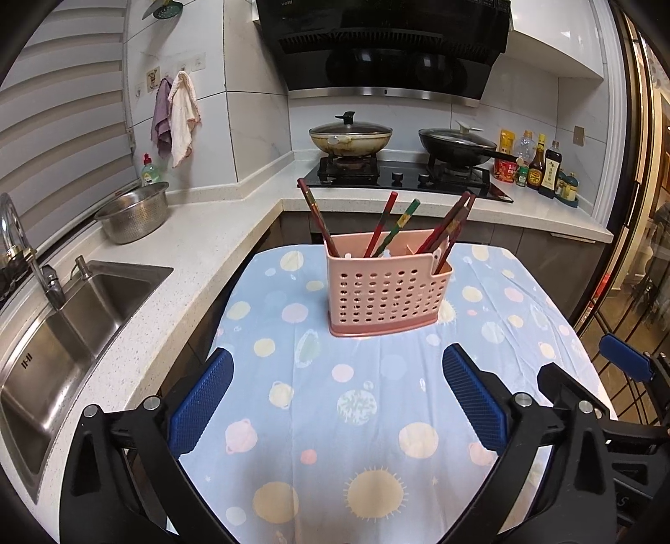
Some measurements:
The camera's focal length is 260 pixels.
Operator: Where along the depth axis is point column 241, row 73, counting from the camera in inches? Tell me briefly.
Robot: Around 23.9 in.
Operator: At what distance from the camera does point column 354, row 395 appear in inches? Answer in a sentence.
Robot: I'd say 12.1 in.
Operator: Of the two, point column 523, row 157 and point column 259, row 97, which is closest to the camera? Answer in a sentence.
Robot: Point column 259, row 97 is in front.
Operator: What depth does the camera see point column 314, row 407 at in inches? Tell me briefly.
Robot: 11.6 in.
